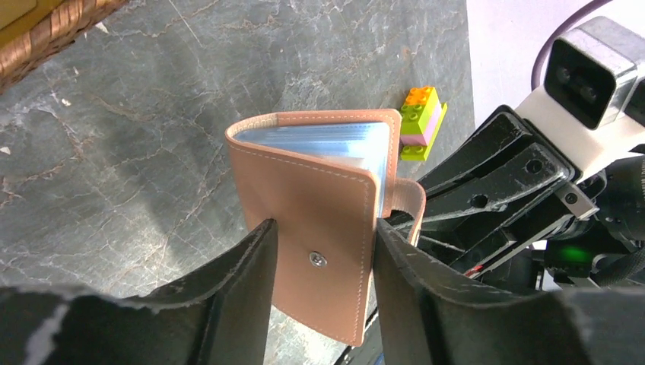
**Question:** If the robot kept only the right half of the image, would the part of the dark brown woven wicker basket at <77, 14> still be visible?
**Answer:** no

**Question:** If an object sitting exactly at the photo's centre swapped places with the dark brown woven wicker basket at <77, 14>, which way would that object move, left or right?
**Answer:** left

